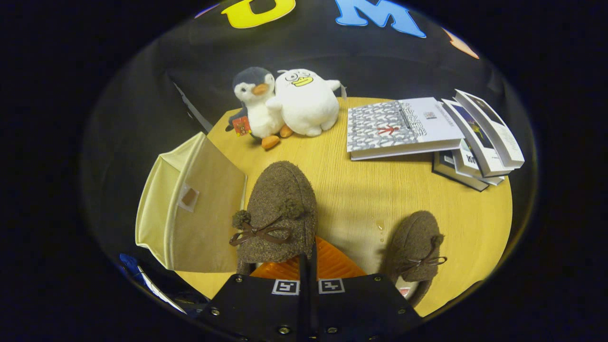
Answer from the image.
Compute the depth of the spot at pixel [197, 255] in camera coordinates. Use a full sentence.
The z-distance from the camera to the spot at pixel [197, 255] is 0.156m.
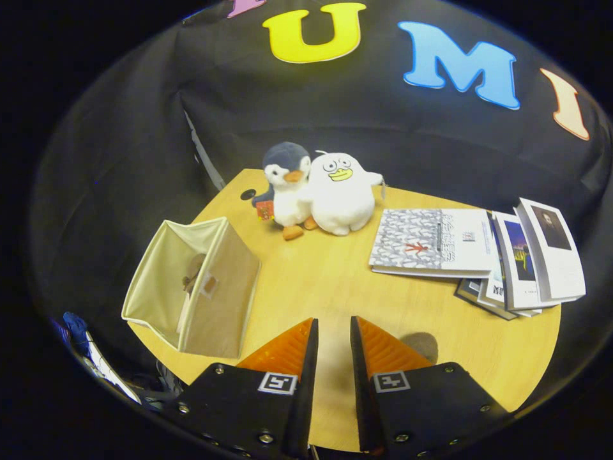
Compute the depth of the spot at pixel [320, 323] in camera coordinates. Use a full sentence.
The z-distance from the camera to the spot at pixel [320, 323] is 0.362m.
